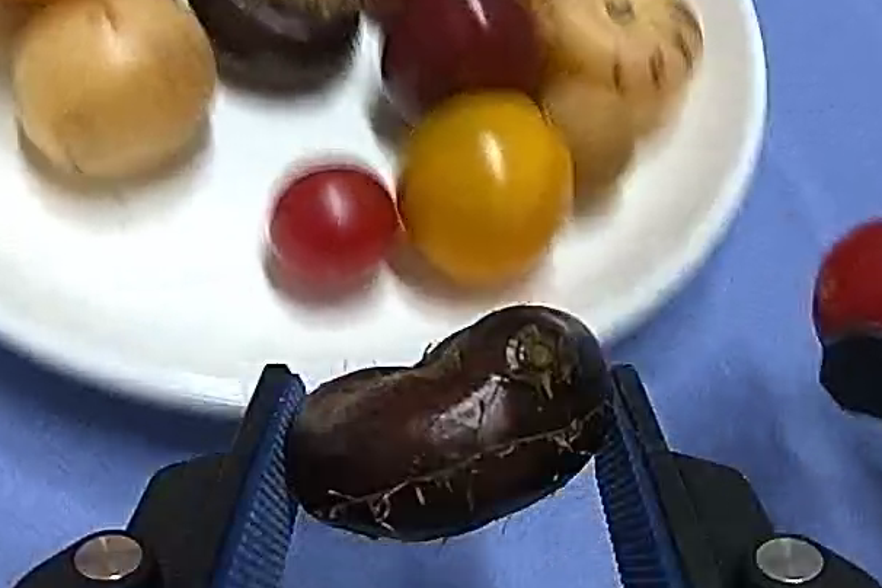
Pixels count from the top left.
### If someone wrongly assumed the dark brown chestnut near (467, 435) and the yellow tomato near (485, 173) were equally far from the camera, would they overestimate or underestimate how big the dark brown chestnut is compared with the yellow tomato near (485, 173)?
overestimate

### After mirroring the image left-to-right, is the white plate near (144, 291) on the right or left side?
right

